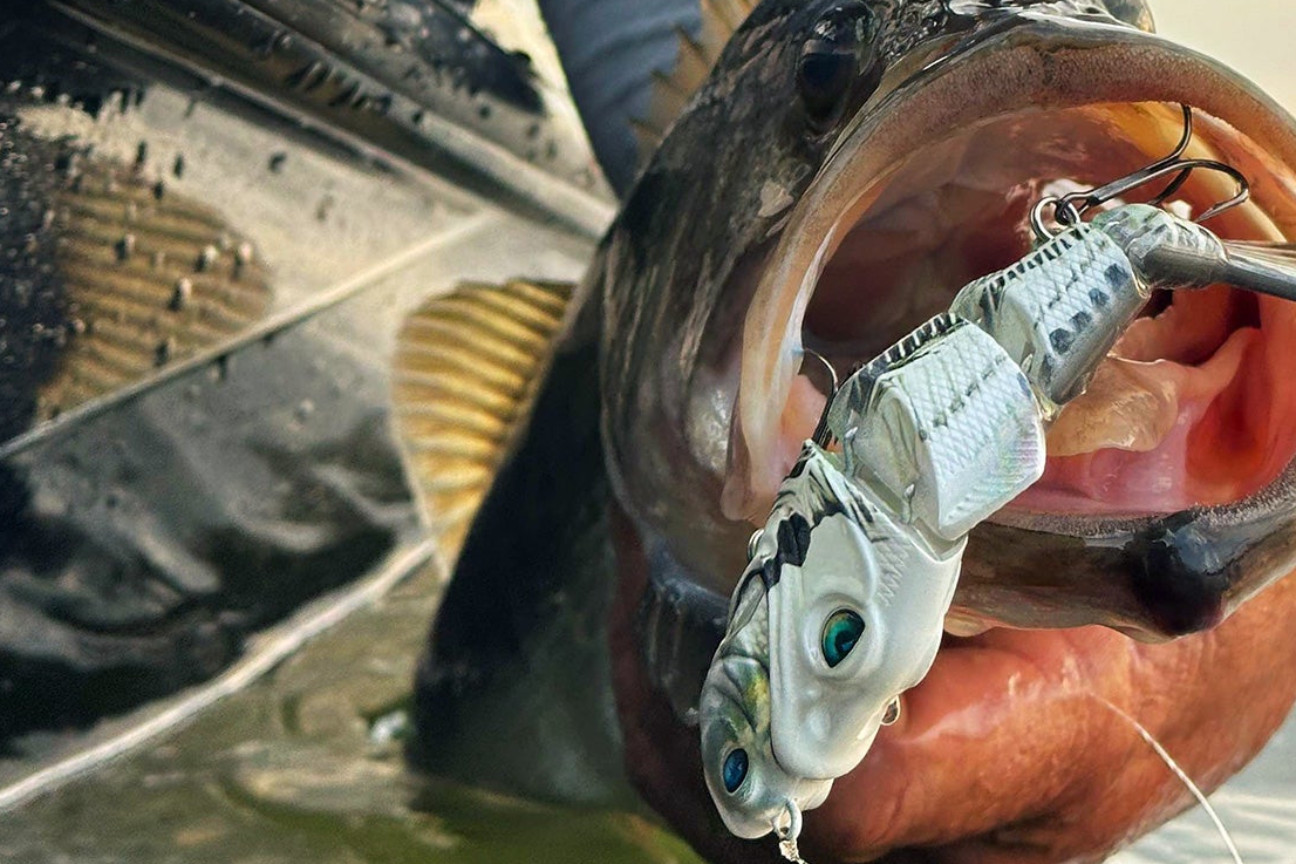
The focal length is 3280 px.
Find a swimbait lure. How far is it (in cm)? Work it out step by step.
Pixel: (941, 485)
Endpoints: (703, 770), (1241, 184)
Apparent span = √((1241 - 703)² + (770 - 184)²) = 796 px
Actual span ≈ 11.1 cm
Depth = focal length × actual span / apparent span = 3280 × 11.1 / 796 = 45.7 cm
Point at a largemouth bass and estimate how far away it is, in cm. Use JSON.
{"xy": [843, 265], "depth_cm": 57.7}
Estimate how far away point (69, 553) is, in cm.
69.8
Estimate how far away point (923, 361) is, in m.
0.46
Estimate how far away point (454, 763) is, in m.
0.69
